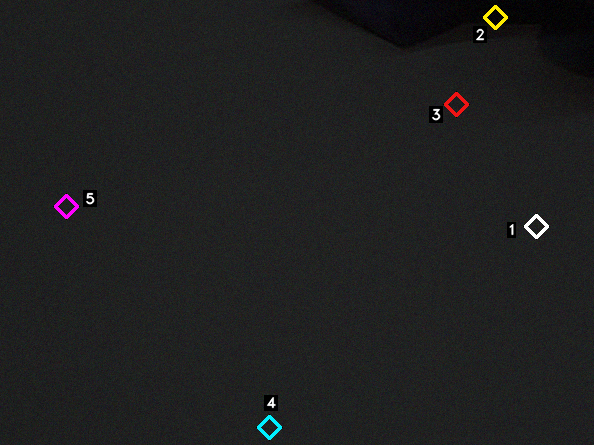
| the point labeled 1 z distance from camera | 12.0 inches. |
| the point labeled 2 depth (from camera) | 16.0 inches. |
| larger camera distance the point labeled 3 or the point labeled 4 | The point labeled 3. |
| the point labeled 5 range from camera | 13.1 inches. |
